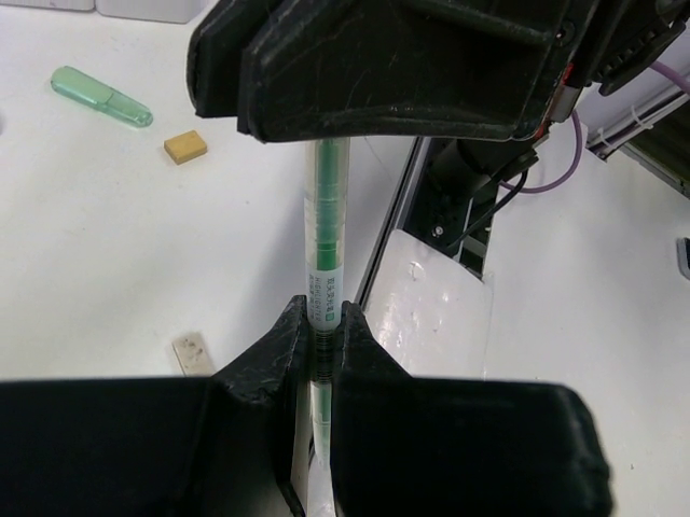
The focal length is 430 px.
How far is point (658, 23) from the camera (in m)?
0.200
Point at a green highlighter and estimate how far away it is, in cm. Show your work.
Position in the image: (70, 83)
Edges: (96, 110), (108, 86)
Apparent size = sqrt((108 - 96)^2 + (110 - 86)^2) = 27 px
Physical size: about 2.5 cm
Depth = focal length * physical size / apparent size = 430 * 2.5 / 27 = 39.8 cm
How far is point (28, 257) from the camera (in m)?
0.319
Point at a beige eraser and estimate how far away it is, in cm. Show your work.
Position in the image: (188, 145)
Edges: (170, 153), (203, 140)
Apparent size = sqrt((203 - 170)^2 + (153 - 140)^2) = 35 px
Physical size: about 3.4 cm
Depth = focal length * physical size / apparent size = 430 * 3.4 / 35 = 41.8 cm
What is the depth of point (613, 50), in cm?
20.9
